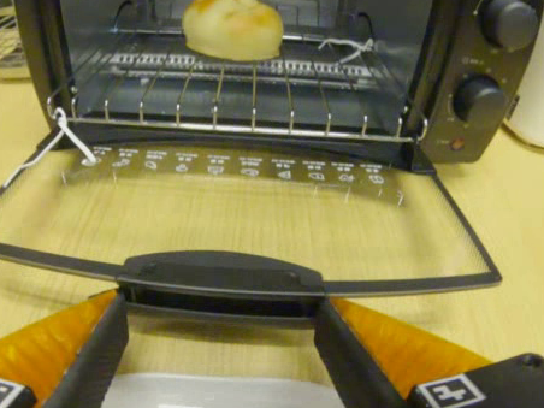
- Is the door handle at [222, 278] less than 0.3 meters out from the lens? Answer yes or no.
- Yes.
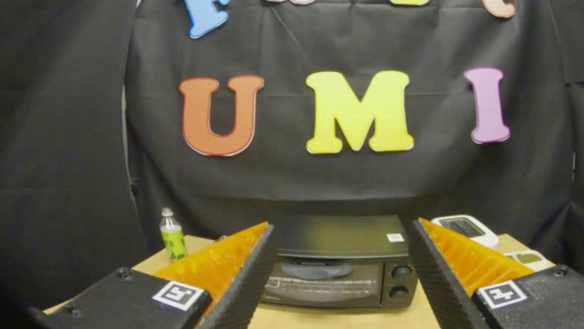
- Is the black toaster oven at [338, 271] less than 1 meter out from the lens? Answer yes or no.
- Yes.
